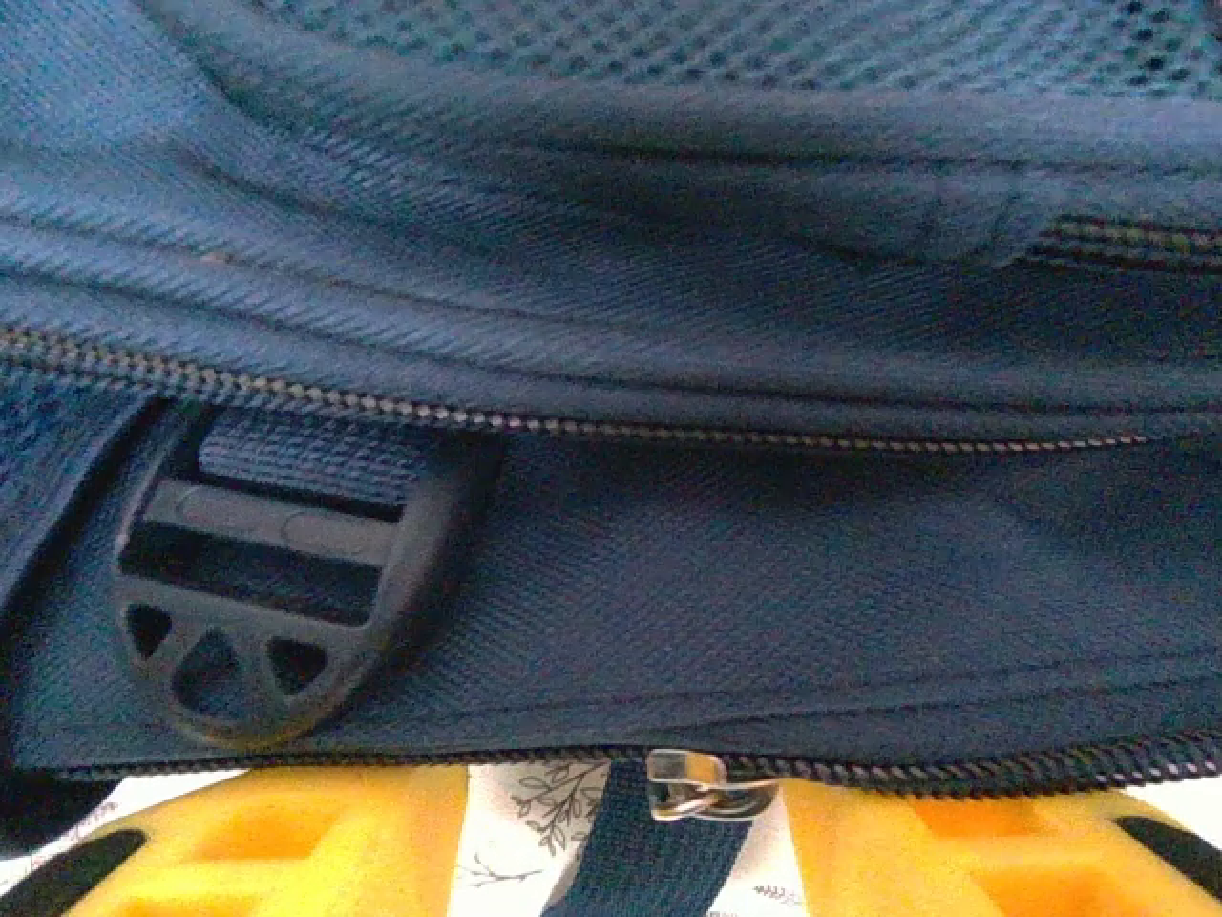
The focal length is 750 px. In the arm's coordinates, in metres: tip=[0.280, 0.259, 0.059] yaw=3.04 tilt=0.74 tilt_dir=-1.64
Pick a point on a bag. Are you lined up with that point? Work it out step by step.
Bag: at (478, 266)
Spot straight below the gripper: (626, 742)
Error right in the picture: about -0.010 m
Error up in the picture: about 0.040 m
Picture right, in the arm's axes = (cos(yaw), sin(yaw)) = (cos(3.04), sin(3.04)) = (-0.995, 0.101)
Picture up, in the arm's axes = (-sin(yaw), cos(yaw)) = (-0.101, -0.995)
Move = error right * picture right + error up * picture up = -0.010 * (-0.995, 0.101) + 0.040 * (-0.101, -0.995) = (0.006, -0.041) m
Target = tip + move = (0.280, 0.259) + (0.006, -0.041) = (0.286, 0.218) m
Distance to move = sqrt(0.006^2 + (-0.041)^2) = 0.041 m
Lined up (within 0.02 m)? 0.041 >= 0.02, so no
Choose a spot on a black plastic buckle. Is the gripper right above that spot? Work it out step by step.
Black plastic buckle: at (210, 625)
Spot straight below the gripper: (626, 742)
Error right in the picture: about -0.036 m
Error up in the picture: about 0.012 m
Picture right, in the arm's axes = (cos(yaw), sin(yaw)) = (cos(3.04), sin(3.04)) = (-0.995, 0.101)
Picture up, in the arm's axes = (-sin(yaw), cos(yaw)) = (-0.101, -0.995)
Move = error right * picture right + error up * picture up = -0.036 * (-0.995, 0.101) + 0.012 * (-0.101, -0.995) = (0.035, -0.016) m
Target = tip + move = (0.280, 0.259) + (0.035, -0.016) = (0.315, 0.243) m
Distance to move = sqrt(0.035^2 + (-0.016)^2) = 0.038 m
Lined up (within 0.02 m)? 0.038 >= 0.02, so no
